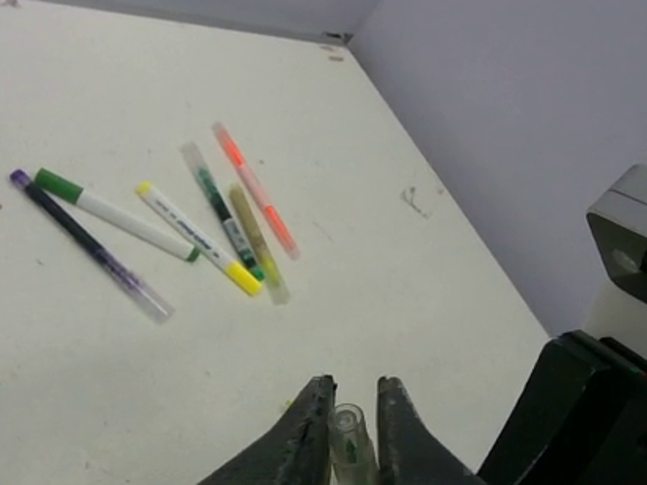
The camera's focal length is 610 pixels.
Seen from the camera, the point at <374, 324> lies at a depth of 56.6cm.
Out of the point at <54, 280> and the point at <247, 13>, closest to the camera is the point at <54, 280>.
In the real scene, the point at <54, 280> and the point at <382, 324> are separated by 28.1cm, point to point.
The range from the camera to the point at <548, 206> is 77.3cm.
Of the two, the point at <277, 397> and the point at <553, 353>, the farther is the point at <277, 397>.
